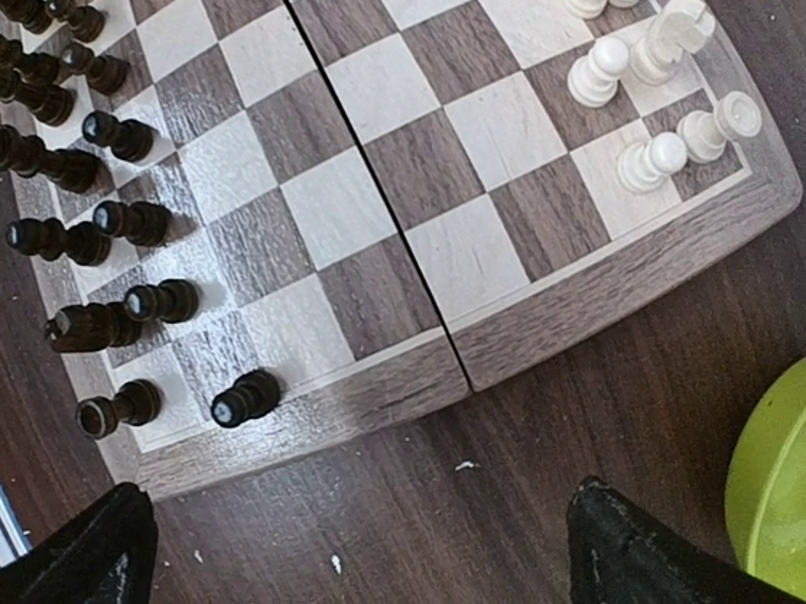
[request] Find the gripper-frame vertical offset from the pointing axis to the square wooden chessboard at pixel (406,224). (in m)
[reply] Move 0.035 metres up.
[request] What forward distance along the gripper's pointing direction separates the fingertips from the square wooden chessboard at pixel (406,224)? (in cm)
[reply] About 7.7 centimetres along the axis.
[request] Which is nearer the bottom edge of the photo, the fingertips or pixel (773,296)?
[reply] The fingertips are nearer the bottom of the photo than pixel (773,296).
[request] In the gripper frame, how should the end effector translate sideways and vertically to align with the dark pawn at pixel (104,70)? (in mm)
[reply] Go 96 millimetres left and 86 millimetres up.
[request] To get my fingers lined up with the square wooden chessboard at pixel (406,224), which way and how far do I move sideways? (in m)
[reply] It comes to 0.015 metres right.
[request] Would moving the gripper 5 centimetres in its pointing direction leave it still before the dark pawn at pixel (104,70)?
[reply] yes
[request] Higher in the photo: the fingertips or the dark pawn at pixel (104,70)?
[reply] In the photo, the dark pawn at pixel (104,70) appears higher than the fingertips.
